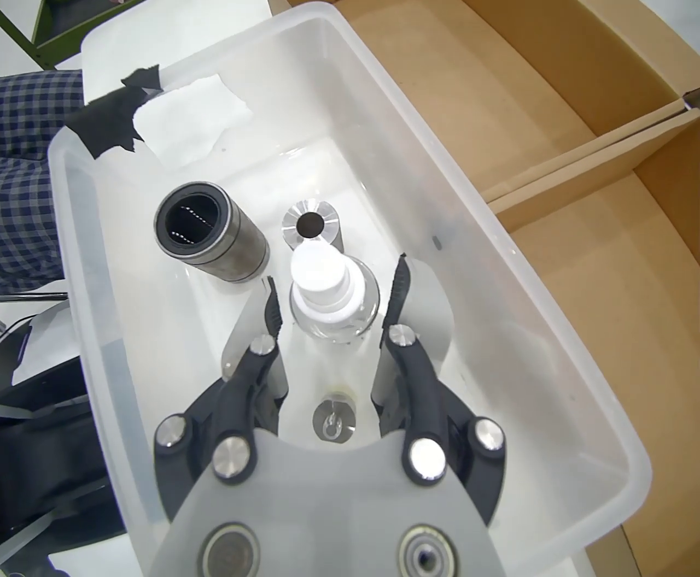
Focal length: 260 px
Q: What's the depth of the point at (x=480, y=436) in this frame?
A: Approximately 65 mm.
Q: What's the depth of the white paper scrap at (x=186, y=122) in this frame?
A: Approximately 175 mm.
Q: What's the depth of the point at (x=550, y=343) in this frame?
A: Approximately 100 mm.
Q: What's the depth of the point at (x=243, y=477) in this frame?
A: Approximately 53 mm.
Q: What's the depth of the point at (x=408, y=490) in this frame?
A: Approximately 52 mm.
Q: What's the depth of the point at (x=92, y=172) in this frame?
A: Approximately 166 mm.
